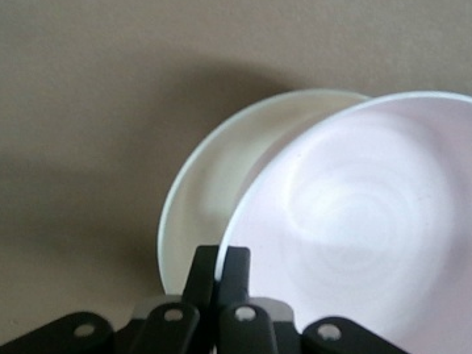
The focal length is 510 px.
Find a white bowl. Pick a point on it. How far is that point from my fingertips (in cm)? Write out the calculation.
Where the fingertips would meet: pixel (221, 297), depth ≈ 16.4 cm
White bowl: pixel (211, 184), depth ≈ 21.9 cm
Forward = object depth - fingertip depth = 21.9 - 16.4 = 5.5 cm
Right of the fingertips ≈ -0.8 cm
Down from the fingertips ≈ -2.8 cm
Total distance = √(forward² + right² + down²) = √(5.5² + (-0.8)² + (-2.8)²) = 6.2 cm
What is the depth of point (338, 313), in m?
0.20
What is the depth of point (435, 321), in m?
0.19
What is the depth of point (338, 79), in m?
0.23
